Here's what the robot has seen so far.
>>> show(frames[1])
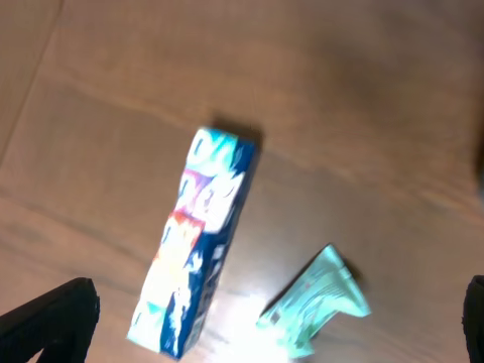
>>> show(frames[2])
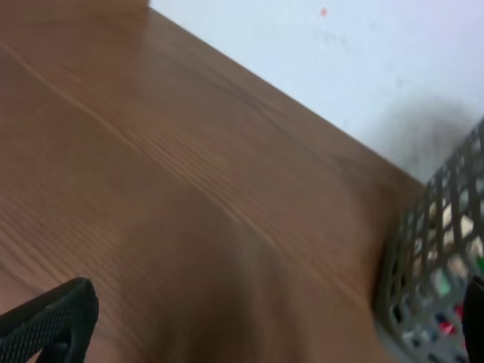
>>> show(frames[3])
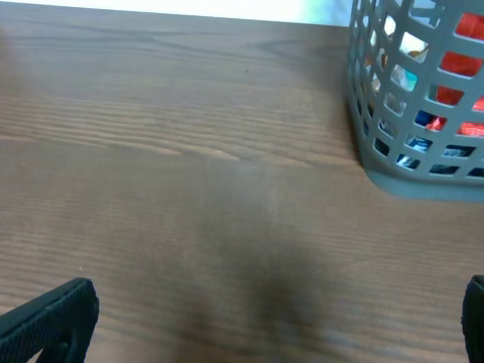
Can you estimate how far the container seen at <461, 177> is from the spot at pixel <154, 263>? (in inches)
About 10 in
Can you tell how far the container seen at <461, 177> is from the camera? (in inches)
About 11 in
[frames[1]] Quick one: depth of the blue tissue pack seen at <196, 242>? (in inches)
About 15 in
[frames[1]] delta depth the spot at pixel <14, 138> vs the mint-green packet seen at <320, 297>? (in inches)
About 6 in
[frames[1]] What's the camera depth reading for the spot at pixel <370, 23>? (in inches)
About 17 in
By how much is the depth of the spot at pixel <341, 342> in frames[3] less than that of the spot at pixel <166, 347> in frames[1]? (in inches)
6 in
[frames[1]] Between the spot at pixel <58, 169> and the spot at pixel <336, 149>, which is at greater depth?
The spot at pixel <58, 169>
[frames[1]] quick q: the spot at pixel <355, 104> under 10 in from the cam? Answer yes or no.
No
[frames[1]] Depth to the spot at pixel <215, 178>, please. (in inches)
About 15 in
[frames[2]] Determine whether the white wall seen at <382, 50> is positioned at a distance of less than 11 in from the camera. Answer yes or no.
No
